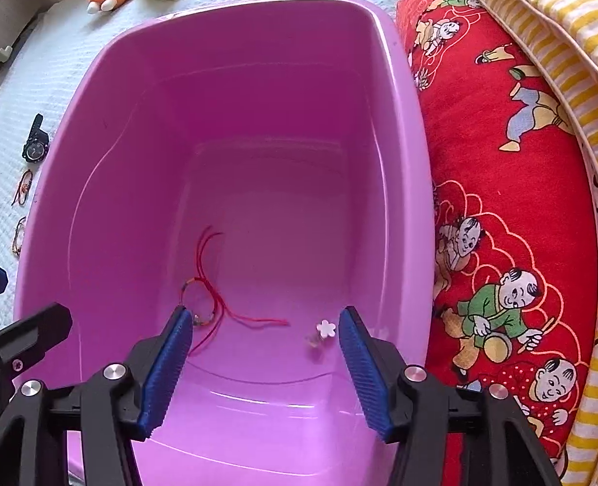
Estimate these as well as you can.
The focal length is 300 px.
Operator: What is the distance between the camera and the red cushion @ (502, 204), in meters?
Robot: Roughly 0.13 meters.
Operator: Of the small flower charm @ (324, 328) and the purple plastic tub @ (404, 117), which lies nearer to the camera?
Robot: The nearer one is the purple plastic tub.
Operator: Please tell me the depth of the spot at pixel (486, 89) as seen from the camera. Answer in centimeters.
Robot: That's 14 centimeters.
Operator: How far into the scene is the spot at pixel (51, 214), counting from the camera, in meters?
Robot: The camera is 0.17 meters from the spot at pixel (51, 214).
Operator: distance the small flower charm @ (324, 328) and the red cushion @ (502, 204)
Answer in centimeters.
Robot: My estimate is 21 centimeters.
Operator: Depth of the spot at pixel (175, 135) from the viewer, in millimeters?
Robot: It's 312 millimeters away.
